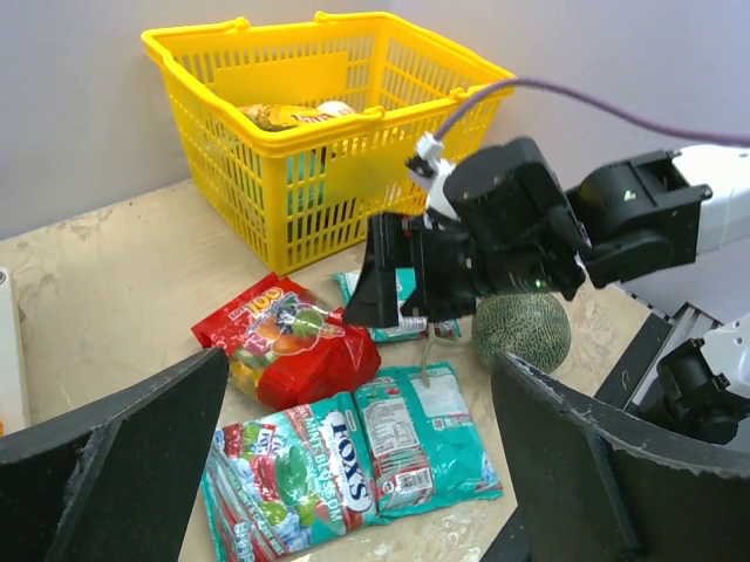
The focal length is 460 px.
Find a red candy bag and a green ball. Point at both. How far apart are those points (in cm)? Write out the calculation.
Red candy bag: pixel (293, 350), depth: about 50.3 cm
Green ball: pixel (527, 327), depth: about 51.0 cm
Gap across the image: about 26.2 cm
Depth gap = 51.0 - 50.3 = 0.7 cm
Distance = sqrt(gap across the image^2 + depth gap^2) = sqrt(26.2^2 + 0.7^2) = 26.2 cm
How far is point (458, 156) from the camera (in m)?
0.734
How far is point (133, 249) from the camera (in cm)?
64.3
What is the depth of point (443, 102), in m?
0.591
